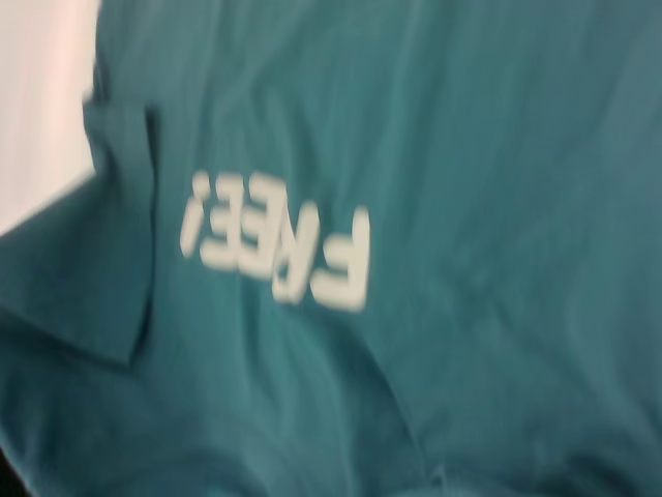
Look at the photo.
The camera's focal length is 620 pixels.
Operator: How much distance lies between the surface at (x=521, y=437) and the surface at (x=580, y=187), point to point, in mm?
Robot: 102 millimeters
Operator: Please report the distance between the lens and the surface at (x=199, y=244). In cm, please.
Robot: 40.5 centimeters
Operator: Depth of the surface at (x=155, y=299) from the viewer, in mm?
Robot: 436 millimeters
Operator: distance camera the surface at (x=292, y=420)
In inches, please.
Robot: 13.1 inches
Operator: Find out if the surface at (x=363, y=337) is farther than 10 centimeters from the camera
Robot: yes
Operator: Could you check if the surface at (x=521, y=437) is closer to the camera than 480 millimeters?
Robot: yes
